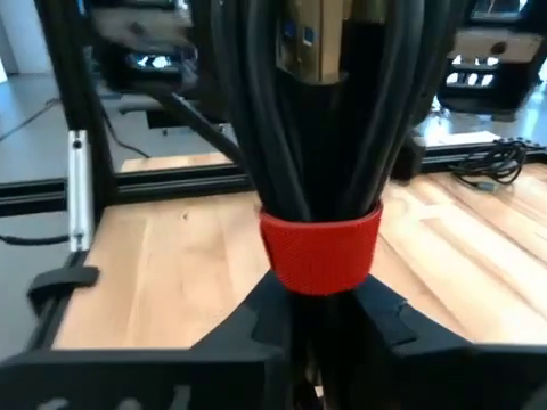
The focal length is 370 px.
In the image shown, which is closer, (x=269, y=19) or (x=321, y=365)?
(x=269, y=19)

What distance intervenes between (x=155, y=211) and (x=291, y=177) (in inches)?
17.88

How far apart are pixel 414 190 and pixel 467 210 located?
81 mm

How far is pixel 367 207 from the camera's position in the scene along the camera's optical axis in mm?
73

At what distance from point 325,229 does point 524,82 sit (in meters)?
0.121

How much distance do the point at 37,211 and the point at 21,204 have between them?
0.066 ft

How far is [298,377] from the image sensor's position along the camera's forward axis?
8.4 cm

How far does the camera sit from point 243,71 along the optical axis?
6.5 centimetres

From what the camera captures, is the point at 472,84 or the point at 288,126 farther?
the point at 472,84

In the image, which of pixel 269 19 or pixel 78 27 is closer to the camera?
pixel 269 19

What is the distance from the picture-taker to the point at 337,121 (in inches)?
2.70

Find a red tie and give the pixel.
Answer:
[321, 253]

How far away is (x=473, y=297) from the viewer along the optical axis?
0.337 m

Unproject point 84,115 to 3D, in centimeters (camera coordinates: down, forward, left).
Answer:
(-10.9, 45.2, 23.0)

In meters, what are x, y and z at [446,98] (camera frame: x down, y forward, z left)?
(-0.045, 0.153, -0.073)

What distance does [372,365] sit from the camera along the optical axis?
0.069 m

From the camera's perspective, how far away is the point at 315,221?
74 millimetres

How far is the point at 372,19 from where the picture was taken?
0.062 meters
